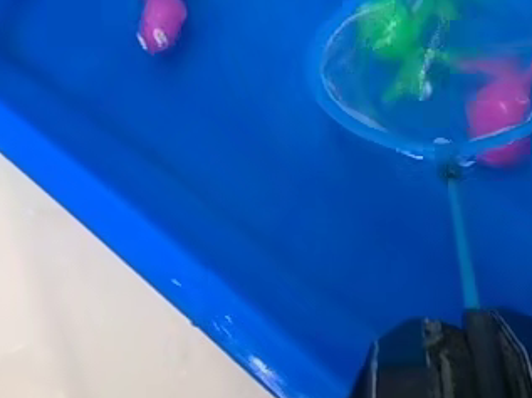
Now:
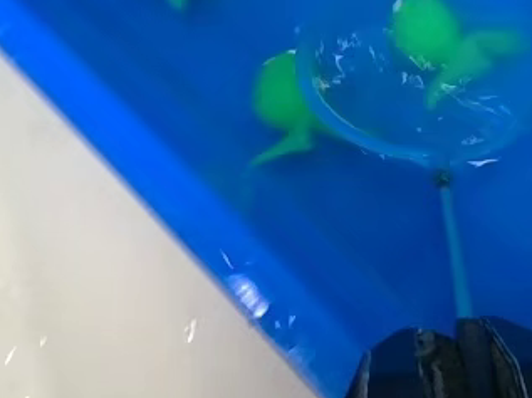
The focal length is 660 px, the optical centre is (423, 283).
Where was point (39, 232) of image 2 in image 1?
[53, 297]
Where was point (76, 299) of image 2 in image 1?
[88, 352]
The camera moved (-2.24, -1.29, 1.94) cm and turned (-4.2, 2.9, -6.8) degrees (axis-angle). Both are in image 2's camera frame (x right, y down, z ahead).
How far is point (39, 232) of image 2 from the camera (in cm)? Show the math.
Same point in image 1: (53, 297)
Lens distortion: small
Corrected for the turn = (53, 297) rotated by (4.2, -2.9, 6.8) degrees = (10, 201)
Parallax in y = 201 - 232 = -31 px
Pixels from centre = 201 - 283 = -82 px
Depth = (focal length × move down - pixels from centre × move ahead) / parallax = (660 × (-1.29) - (-82) × 1.94) / (-31) = (-851.4 - (-159.08)) / (-31) = -692.32 / (-31) = 22.3 cm
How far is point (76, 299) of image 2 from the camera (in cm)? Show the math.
Same point in image 1: (88, 352)
Lens distortion: small
Corrected for the turn = (88, 352) rotated by (4.2, -2.9, 6.8) degrees = (43, 262)
Parallax in y = 262 - 299 = -37 px
Pixels from centre = 262 - 283 = -21 px
Depth = (focal length × move down - pixels from centre × move ahead) / parallax = (660 × (-1.29) - (-21) × 1.94) / (-37) = (-851.4 - (-40.74)) / (-37) = -810.66 / (-37) = 21.9 cm
